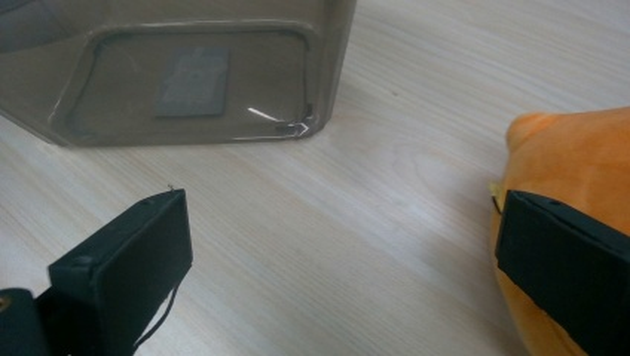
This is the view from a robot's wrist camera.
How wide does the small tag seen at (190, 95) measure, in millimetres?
48 mm
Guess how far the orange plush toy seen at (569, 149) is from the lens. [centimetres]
13.2 cm
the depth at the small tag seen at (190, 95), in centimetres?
23.8 cm
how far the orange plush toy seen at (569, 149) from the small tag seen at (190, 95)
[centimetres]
22.8 cm
